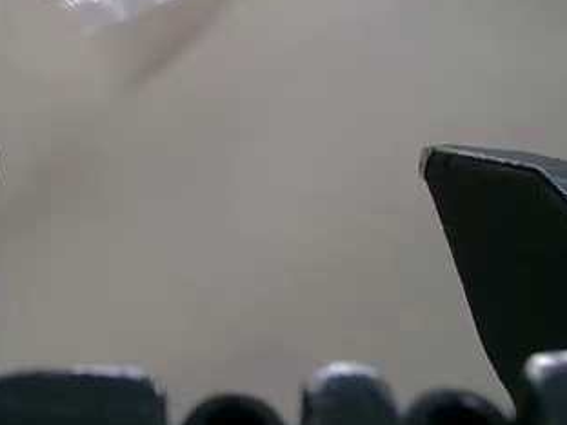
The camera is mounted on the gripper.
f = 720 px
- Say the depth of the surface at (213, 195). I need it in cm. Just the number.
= 19.2
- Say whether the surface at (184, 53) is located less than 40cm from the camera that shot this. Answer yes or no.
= Yes.
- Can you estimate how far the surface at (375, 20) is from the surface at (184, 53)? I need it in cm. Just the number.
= 6.8
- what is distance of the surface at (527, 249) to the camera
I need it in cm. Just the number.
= 8.4
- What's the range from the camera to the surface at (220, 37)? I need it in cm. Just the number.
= 22.6
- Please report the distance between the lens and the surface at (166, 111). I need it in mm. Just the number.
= 206
